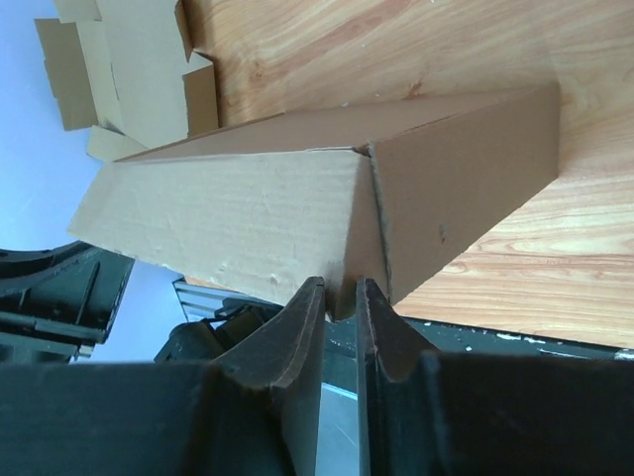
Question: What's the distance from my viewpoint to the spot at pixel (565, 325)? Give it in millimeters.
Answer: approx. 302 millimetres

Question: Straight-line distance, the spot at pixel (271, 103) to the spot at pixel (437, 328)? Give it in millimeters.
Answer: approx. 283 millimetres

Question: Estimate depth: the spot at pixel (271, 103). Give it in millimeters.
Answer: approx. 450 millimetres

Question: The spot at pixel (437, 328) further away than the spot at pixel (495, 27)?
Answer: yes

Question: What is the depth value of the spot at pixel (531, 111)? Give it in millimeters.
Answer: approx. 226 millimetres

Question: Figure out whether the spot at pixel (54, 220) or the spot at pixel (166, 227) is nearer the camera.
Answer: the spot at pixel (166, 227)

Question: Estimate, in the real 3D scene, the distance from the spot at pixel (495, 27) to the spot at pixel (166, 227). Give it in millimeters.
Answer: approx. 235 millimetres

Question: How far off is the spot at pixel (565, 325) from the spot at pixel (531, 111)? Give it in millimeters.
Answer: approx. 167 millimetres

